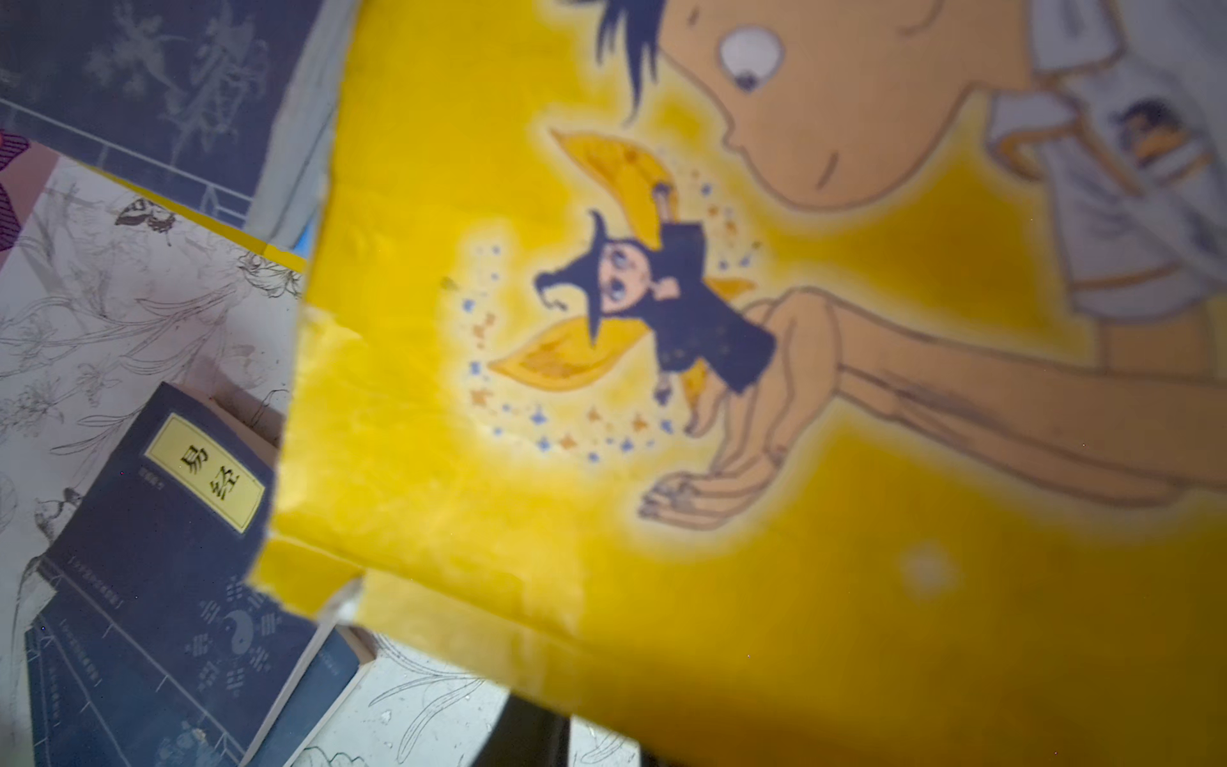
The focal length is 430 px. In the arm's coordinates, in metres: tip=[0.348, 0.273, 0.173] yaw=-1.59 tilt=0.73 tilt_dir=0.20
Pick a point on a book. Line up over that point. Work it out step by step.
Book: at (172, 664)
Spot straight below the gripper: (649, 536)
Gap right in the image ≈ -0.275 m
Gap up in the image ≈ -0.067 m
Image right, in the arm's axes = (cos(yaw), sin(yaw)) = (cos(-1.59), sin(-1.59)) = (-0.019, -1.000)
Image up, in the arm's axes = (-sin(yaw), cos(yaw)) = (1.000, -0.019)
Move = gap right × image right + gap up × image up = -0.275 × (-0.019, -1.000) + (-0.067) × (1.000, -0.019) = (-0.062, 0.276) m
New position = tip + move = (0.348, 0.273) + (-0.062, 0.276) = (0.286, 0.549) m
Length of the move = √((-0.062)² + 0.276²) = 0.283 m
Lined up before moving (within 0.02 m)? 0.283 ≥ 0.02, so no
